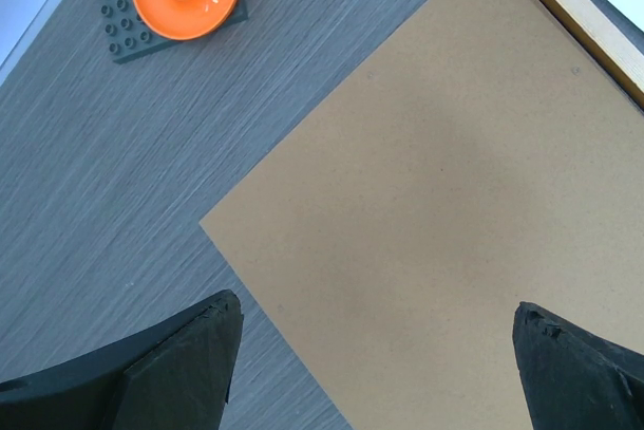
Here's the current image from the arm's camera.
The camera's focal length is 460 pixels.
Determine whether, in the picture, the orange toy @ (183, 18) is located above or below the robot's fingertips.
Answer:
Above
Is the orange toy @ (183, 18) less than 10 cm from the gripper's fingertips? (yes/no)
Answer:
No
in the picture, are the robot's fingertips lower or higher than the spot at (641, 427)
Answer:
Higher
